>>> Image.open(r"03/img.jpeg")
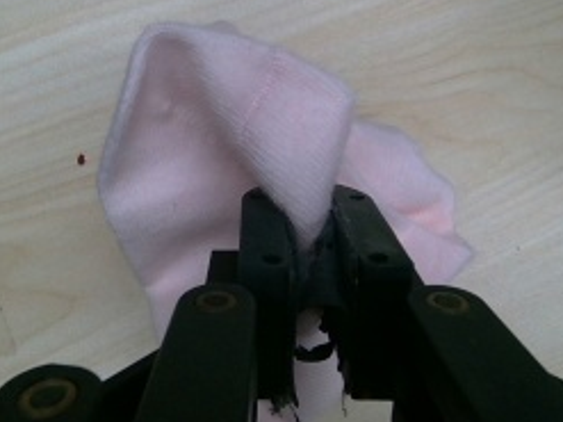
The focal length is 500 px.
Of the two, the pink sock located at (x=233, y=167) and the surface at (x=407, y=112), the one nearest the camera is the pink sock located at (x=233, y=167).
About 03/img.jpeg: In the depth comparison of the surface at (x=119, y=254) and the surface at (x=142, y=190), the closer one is the surface at (x=142, y=190).
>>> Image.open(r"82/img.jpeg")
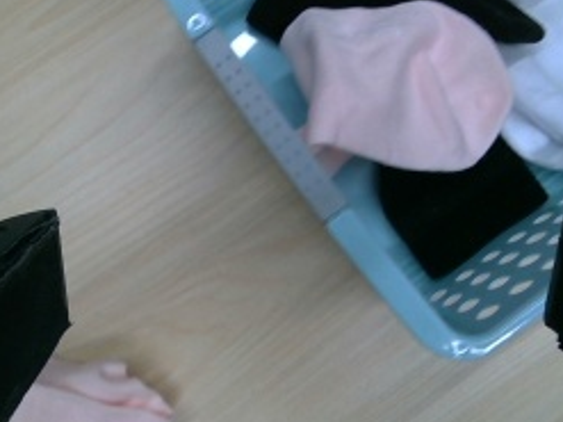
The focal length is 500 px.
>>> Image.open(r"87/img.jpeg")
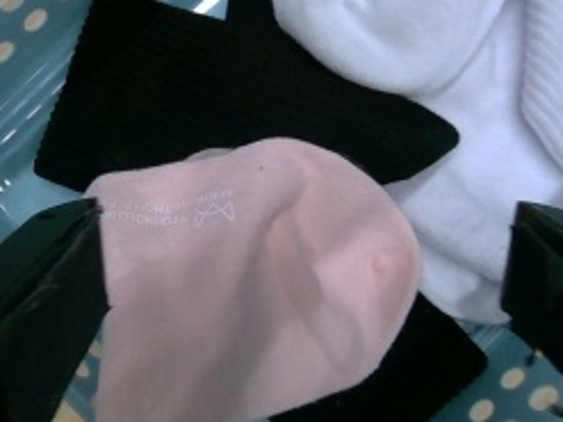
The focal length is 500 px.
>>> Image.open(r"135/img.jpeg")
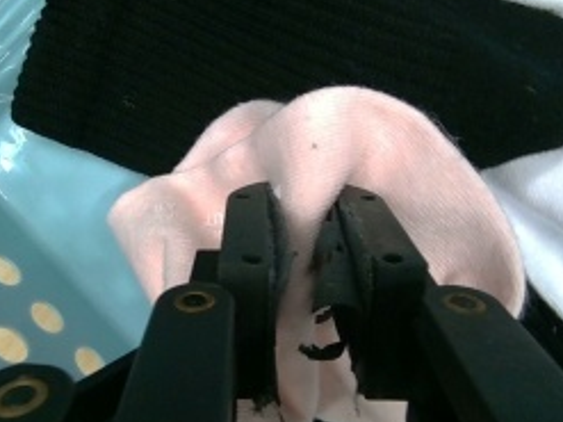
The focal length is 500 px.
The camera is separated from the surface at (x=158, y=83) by 11.9 cm.
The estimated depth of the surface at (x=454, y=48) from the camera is 9.9 cm.
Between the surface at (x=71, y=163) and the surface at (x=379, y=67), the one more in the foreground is the surface at (x=379, y=67).
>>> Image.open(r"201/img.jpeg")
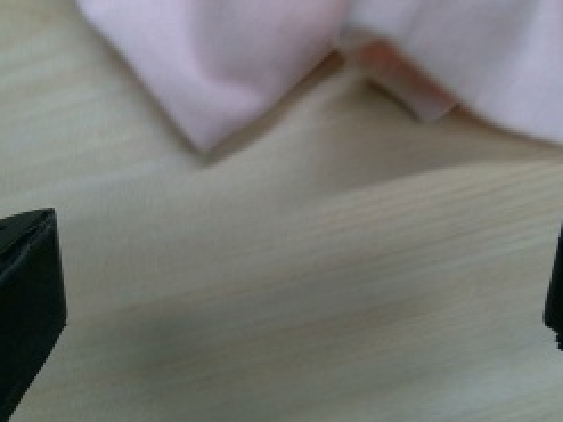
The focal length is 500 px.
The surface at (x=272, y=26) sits 12.8 cm from the camera.
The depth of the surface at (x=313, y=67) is 13.4 cm.
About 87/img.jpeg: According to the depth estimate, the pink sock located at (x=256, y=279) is 13.7 cm from the camera.
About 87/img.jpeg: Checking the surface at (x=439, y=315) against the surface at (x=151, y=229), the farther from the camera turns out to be the surface at (x=439, y=315).
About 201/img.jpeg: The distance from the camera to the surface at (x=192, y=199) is 13.0 cm.
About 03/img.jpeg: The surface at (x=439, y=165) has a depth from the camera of 16.2 cm.
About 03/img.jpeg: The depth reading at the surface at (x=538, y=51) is 16.3 cm.
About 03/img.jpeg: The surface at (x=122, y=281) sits 15.5 cm from the camera.
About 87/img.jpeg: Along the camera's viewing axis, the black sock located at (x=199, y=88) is 16.5 cm out.
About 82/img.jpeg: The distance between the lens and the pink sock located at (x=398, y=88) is 20.7 cm.
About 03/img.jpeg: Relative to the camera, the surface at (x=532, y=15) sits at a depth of 16.2 cm.
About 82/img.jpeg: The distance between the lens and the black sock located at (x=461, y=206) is 24.2 cm.
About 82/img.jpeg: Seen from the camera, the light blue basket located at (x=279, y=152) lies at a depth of 17.0 cm.
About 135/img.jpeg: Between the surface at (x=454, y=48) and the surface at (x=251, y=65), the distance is 4.4 cm.
